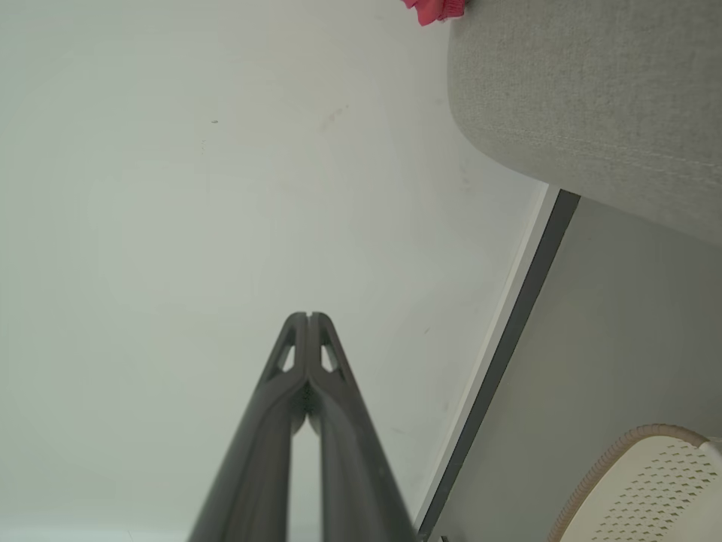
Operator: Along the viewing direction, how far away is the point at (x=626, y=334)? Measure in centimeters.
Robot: The point at (x=626, y=334) sits about 56.5 cm away.
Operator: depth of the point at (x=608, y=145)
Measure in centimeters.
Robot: Roughly 22.1 cm.
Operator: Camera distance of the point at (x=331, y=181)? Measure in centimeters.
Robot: Somewhere near 57.6 cm.
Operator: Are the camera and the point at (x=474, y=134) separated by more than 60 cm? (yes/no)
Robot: No.
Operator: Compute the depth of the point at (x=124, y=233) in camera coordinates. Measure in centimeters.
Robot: Somewhere near 54.8 cm.
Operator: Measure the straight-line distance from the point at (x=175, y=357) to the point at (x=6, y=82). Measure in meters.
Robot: It comes to 0.492 m.
